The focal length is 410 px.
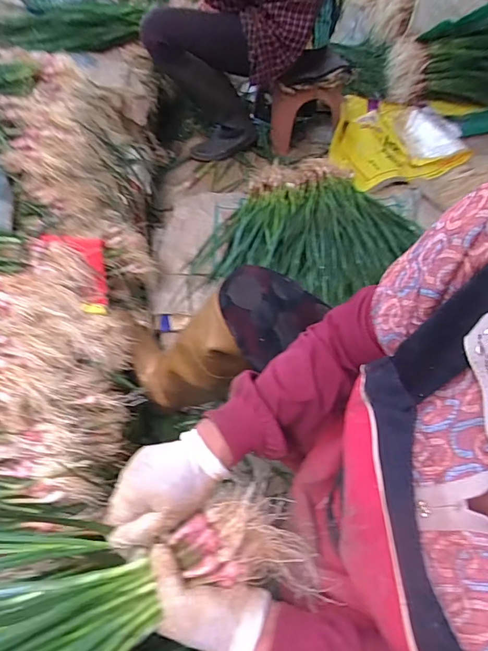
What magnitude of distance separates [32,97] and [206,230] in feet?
1.64

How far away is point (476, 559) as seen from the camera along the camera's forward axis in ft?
0.78

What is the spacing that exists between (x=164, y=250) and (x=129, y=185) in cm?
18.3

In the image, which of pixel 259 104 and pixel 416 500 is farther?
pixel 259 104

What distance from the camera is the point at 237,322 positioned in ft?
1.76

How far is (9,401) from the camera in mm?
551

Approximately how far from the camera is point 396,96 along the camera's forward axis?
1.64 metres

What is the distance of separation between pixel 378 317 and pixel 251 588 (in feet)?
0.91

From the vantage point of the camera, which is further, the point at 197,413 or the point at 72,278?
the point at 197,413

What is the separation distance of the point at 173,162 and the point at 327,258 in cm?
77.7

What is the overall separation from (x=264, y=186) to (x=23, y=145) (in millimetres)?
721

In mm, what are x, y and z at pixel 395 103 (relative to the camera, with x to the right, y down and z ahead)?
(595, -871, 1625)

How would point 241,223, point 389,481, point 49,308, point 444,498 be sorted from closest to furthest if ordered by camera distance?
1. point 444,498
2. point 389,481
3. point 49,308
4. point 241,223

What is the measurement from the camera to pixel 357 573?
32.2cm

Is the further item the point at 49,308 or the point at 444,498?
the point at 49,308

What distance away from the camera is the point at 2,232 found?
769 millimetres

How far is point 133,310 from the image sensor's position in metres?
1.00

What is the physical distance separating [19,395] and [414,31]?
1942 millimetres

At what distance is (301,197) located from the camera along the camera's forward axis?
124.3 centimetres

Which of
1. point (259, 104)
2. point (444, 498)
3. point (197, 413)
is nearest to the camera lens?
point (444, 498)

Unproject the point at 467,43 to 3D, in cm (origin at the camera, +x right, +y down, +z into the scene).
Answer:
(84.8, -107.0, 157.5)

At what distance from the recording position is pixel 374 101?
1.59 meters

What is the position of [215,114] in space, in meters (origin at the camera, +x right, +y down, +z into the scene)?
(-0.095, -0.707, 1.391)
